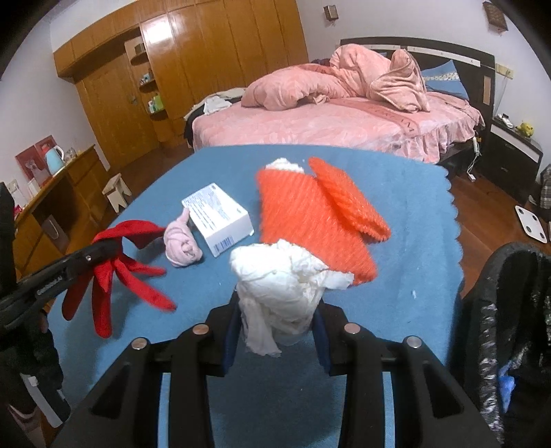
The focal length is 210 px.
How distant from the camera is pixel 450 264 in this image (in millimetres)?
163

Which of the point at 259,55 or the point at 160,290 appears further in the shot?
the point at 259,55

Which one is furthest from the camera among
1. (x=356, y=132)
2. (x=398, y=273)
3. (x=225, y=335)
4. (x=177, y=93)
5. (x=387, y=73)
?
(x=177, y=93)

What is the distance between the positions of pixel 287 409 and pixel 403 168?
35.5 cm

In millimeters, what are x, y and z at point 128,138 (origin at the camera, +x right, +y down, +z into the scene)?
(-2356, -1550, 2528)

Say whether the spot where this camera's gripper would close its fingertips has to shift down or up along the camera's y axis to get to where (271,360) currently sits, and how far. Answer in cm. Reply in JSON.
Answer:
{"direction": "down", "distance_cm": 6.0}

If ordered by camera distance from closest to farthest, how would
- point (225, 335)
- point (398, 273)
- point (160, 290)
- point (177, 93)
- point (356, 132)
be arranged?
1. point (225, 335)
2. point (398, 273)
3. point (160, 290)
4. point (356, 132)
5. point (177, 93)

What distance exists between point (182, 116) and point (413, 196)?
3.06 meters

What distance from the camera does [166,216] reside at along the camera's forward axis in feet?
1.04

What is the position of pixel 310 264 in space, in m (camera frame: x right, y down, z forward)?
(0.016, 0.013, 0.092)

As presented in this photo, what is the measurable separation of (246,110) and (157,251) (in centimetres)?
106.8

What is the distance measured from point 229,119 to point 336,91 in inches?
23.06

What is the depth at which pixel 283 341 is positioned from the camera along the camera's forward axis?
0.09 m

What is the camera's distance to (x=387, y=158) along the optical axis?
31.7cm

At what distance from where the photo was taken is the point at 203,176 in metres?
0.39

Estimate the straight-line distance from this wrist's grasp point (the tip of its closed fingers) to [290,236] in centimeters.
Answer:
4.8

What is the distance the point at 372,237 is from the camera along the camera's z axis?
198 mm

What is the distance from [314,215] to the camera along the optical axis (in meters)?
0.18

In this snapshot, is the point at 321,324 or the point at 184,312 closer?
the point at 321,324

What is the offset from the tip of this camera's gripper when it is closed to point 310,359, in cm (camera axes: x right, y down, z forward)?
(2.5, 5.7, 0.9)

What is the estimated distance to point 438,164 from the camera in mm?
775

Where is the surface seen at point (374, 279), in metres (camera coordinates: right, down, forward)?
(0.089, 0.040, 0.174)

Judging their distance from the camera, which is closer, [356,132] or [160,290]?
[160,290]

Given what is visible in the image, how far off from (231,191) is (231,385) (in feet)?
0.88

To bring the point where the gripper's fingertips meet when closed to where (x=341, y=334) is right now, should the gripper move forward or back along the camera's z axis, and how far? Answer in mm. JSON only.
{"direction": "back", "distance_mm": 56}

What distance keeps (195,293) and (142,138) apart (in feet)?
11.80

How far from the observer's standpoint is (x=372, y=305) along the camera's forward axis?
15.8 centimetres
